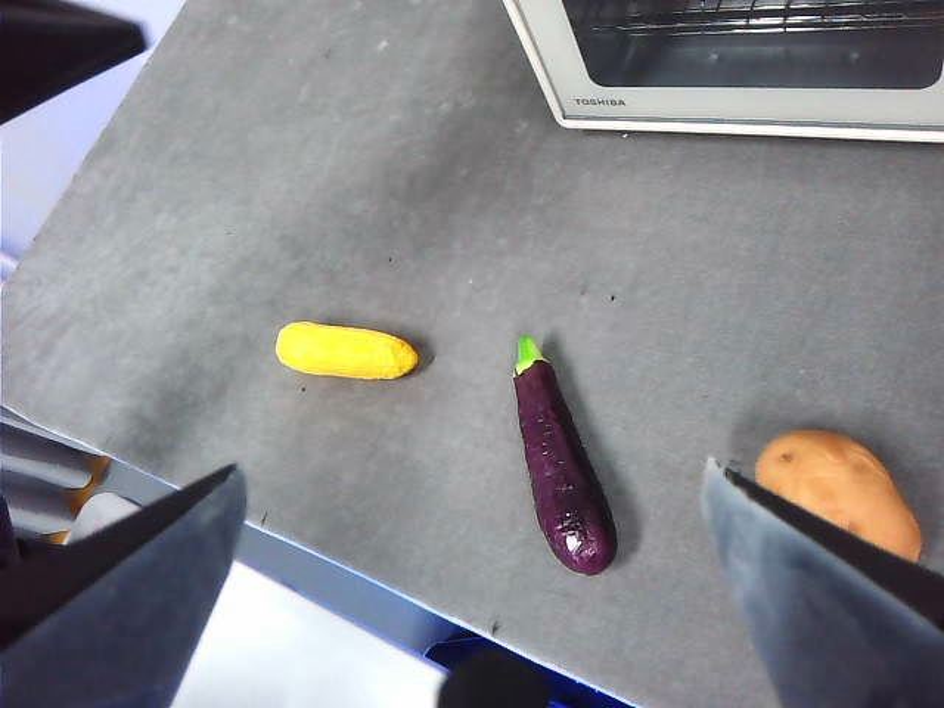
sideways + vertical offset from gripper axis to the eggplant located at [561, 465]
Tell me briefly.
You'd move 5.0 cm to the right and 15.0 cm down.
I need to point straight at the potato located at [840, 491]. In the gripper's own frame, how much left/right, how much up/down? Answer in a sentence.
The gripper should go 18.2 cm to the right and 11.7 cm down.
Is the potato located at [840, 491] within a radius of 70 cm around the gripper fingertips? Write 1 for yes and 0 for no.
1
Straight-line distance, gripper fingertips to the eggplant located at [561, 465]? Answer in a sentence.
The distance separating the eggplant located at [561, 465] from the fingertips is 30.0 cm.
